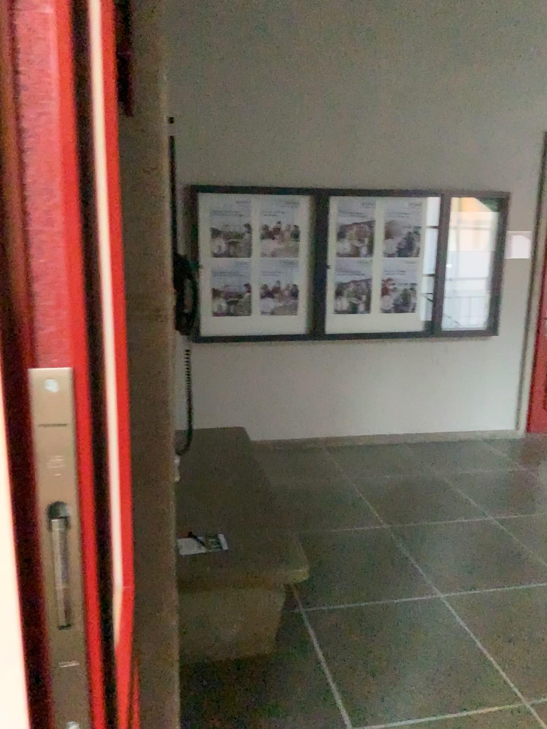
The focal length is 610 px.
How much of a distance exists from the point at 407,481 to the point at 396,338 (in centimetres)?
118

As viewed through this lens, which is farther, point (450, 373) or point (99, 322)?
point (450, 373)

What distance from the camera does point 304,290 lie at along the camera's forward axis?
4598 millimetres

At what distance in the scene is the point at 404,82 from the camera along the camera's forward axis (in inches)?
174

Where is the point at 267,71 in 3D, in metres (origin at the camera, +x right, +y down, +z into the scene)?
(-0.03, -1.99, 4.23)

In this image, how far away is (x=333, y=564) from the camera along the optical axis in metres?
3.13

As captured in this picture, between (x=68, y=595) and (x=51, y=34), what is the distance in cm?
44

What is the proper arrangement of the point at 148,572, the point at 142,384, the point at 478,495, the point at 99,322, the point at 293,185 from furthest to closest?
the point at 293,185 > the point at 478,495 > the point at 148,572 > the point at 142,384 > the point at 99,322

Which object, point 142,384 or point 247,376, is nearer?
point 142,384

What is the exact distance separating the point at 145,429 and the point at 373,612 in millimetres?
2034

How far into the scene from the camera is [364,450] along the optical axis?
478 cm

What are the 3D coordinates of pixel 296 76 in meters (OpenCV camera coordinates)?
(0.17, -1.97, 4.27)

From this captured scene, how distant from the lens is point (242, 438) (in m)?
3.76

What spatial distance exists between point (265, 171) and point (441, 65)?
1524 millimetres

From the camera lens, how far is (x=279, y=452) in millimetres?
4684

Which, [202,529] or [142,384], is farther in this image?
[202,529]

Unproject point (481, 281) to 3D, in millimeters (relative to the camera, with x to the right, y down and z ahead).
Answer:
(1666, -594, 4836)

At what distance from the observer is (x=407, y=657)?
2438mm

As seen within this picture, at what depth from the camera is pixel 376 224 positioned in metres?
4.61

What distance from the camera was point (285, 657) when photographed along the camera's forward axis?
243 centimetres

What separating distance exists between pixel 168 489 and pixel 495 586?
2.37 meters

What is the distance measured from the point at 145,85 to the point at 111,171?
0.43 metres

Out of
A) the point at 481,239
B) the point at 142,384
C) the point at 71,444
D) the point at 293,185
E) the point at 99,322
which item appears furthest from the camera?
the point at 481,239
